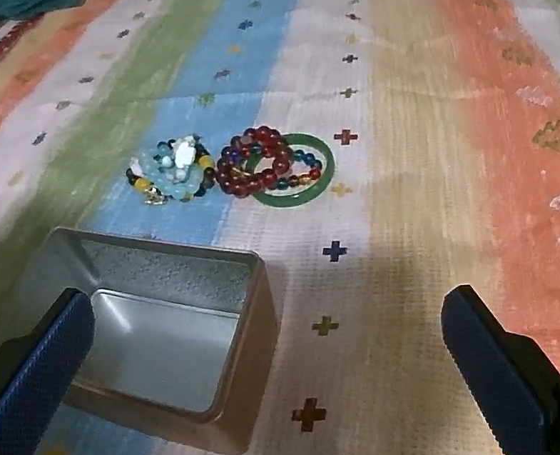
Prompt: So how far away from us is the open metal tin at (161,331) in this picture?
A) 0.056 m
B) 0.159 m
C) 0.269 m
D) 0.094 m
Response: C

Prompt: What's the depth to the spot at (309,251)?
A) 0.149 m
B) 0.594 m
C) 1.186 m
D) 0.298 m
Response: D

Prompt: How far from the camera would you say the spot at (164,431) is?
A) 0.382 m
B) 0.109 m
C) 0.204 m
Response: C

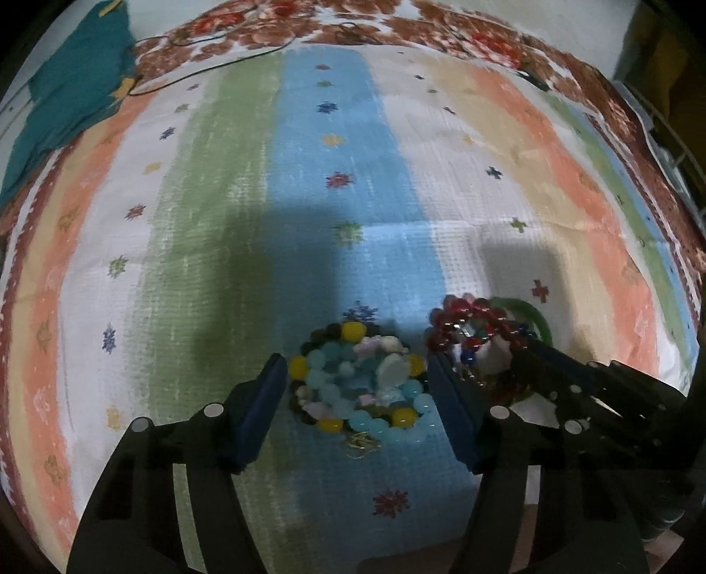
Prompt: So how far away from us is the striped cloth at (309,176) in this picture?
A) 0.200 m
B) 0.344 m
C) 0.590 m
Response: A

Prompt: What's the depth to the spot at (159,138)?
A) 0.806 m
B) 0.210 m
C) 0.329 m
D) 0.515 m
Response: B

Prompt: How far from the camera would you say the spot at (159,140) is?
A) 0.355 m
B) 0.210 m
Response: B

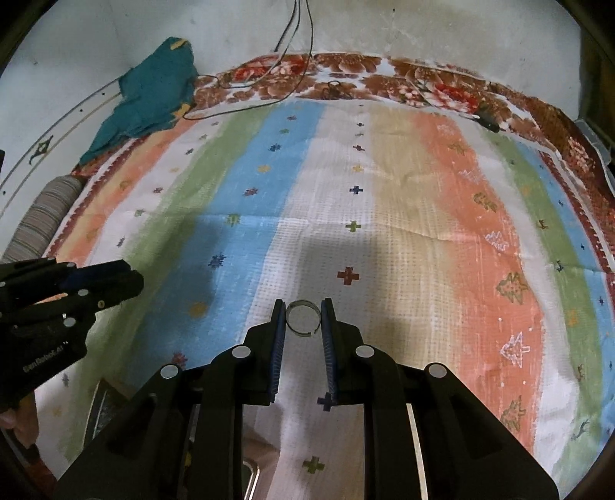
Prompt: So how far away from us is the spot at (350,220) in this picture?
A) 0.175 m
B) 0.256 m
Response: B

Prompt: What's the depth to the spot at (207,110)?
A) 1.150 m
B) 2.383 m
C) 0.554 m
Response: C

Prompt: How far from the camera would you say the spot at (248,52) is?
A) 0.638 m
B) 1.162 m
Response: A

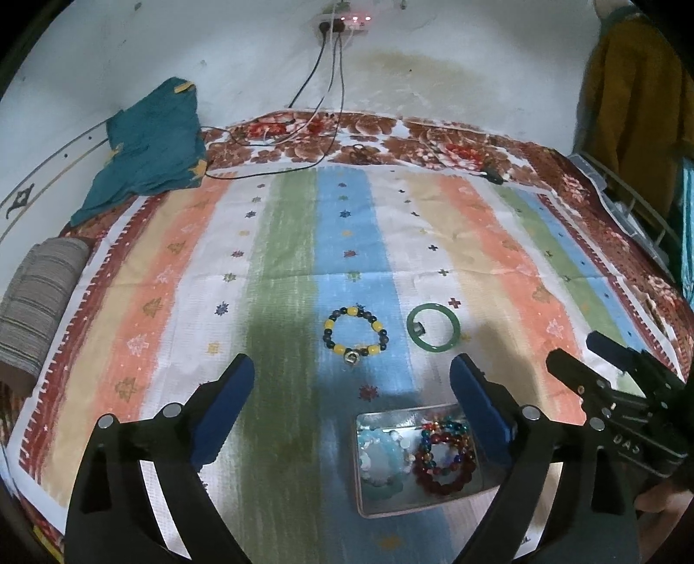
Prompt: So how far away from us is the spot at (464,332) in this picture?
A) 0.153 m
B) 0.336 m
Response: B

Prompt: What's the depth to the spot at (331,412)?
A) 0.571 m
B) 0.173 m
C) 0.383 m
D) 0.257 m
Response: D

Prompt: How far from the camera would you say the metal tin at (368,507) is?
A) 0.090 m
B) 0.188 m
C) 0.394 m
Response: B

